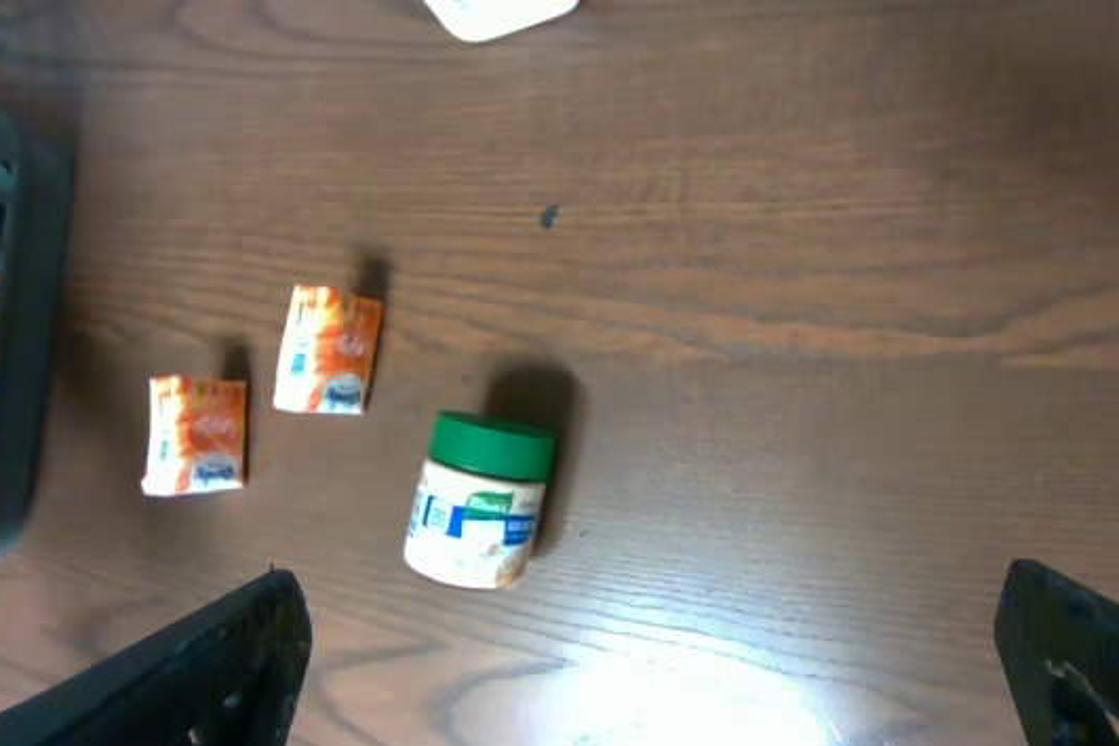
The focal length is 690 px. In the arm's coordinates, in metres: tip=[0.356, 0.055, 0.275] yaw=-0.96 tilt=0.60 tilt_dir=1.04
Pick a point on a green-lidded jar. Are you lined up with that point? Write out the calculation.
Green-lidded jar: pixel (489, 456)
Spot straight below the gripper: (788, 497)
Offset right in the image ≈ -0.145 m
Offset up in the image ≈ 0.021 m
Image right, in the arm's axes = (cos(yaw), sin(yaw)) = (cos(-0.96), sin(-0.96)) = (0.574, -0.819)
Image up, in the arm's axes = (-sin(yaw), cos(yaw)) = (0.819, 0.574)
Move = offset right · image right + offset up · image up = -0.145 · (0.574, -0.819) + 0.021 · (0.819, 0.574) = (-0.066, 0.131) m
New position = tip + move = (0.356, 0.055) + (-0.066, 0.131) = (0.290, 0.186) m
Length of the move = √((-0.066)² + 0.131²) = 0.147 m
Lined up (within 0.02 m)? 0.147 ≥ 0.02, so no
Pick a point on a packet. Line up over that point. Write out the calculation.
Packet: pixel (325, 359)
Spot straight below the gripper: (788, 497)
Offset right in the image ≈ -0.263 m
Offset up in the image ≈ 0.077 m
Image right, in the arm's axes = (cos(yaw), sin(yaw)) = (cos(-0.96), sin(-0.96)) = (0.574, -0.819)
Image up, in the arm's axes = (-sin(yaw), cos(yaw)) = (0.819, 0.574)
Move = offset right · image right + offset up · image up = -0.263 · (0.574, -0.819) + 0.077 · (0.819, 0.574) = (-0.088, 0.260) m
New position = tip + move = (0.356, 0.055) + (-0.088, 0.260) = (0.268, 0.315) m
Length of the move = √((-0.088)² + 0.260²) = 0.274 m
Already lined up (within 0.02 m)? 0.274 ≥ 0.02, so no
